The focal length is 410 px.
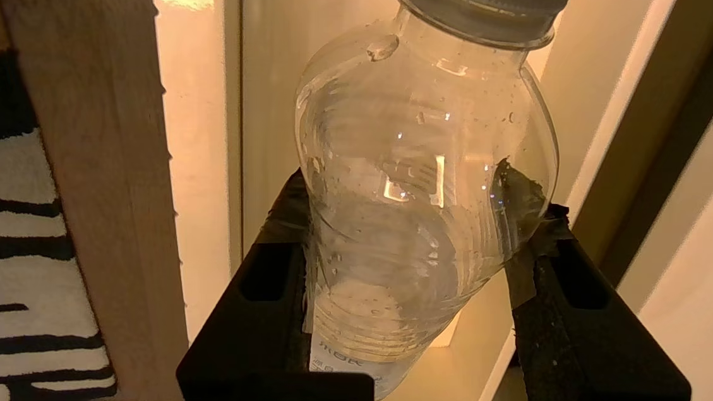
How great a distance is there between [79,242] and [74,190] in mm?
84

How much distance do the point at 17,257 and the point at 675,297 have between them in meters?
0.732

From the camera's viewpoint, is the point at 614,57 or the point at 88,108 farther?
the point at 88,108

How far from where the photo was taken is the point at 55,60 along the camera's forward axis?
0.470 meters

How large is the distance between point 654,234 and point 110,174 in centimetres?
59.3

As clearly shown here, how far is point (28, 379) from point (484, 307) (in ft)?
2.497

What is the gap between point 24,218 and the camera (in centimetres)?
54.9

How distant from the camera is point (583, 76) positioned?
0.725 ft

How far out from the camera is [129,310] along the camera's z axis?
66.1 centimetres

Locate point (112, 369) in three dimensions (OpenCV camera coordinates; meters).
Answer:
(-0.420, 0.292, 0.713)

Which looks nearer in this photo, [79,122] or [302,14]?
[302,14]

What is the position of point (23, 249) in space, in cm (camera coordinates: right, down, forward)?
(-45.5, 6.7, 57.0)

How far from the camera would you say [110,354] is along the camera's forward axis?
2.280 ft

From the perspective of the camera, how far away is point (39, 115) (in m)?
0.494

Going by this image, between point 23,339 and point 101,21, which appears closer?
point 101,21

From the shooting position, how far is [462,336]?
0.352 metres

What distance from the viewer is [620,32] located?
19.7cm
